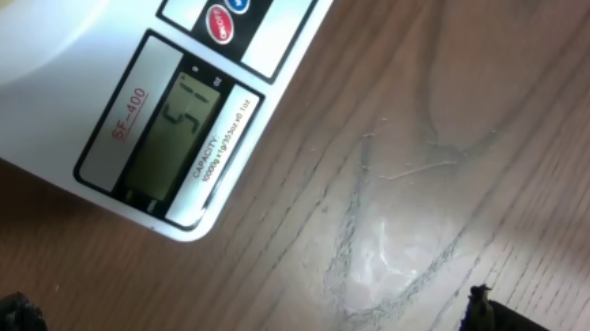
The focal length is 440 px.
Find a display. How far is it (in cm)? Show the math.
Pixel: (190, 106)
Opposite edges: (145, 192), (201, 83)
Apparent size = √((201 - 145)² + (192 - 83)²) = 123 px
Actual size ≈ 5.1 cm
Distance = focal length · actual size / apparent size = 440 · 5.1 / 123 = 18.2 cm
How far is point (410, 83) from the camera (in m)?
0.216
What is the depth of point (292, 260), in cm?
21.5
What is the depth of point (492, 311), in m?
0.088
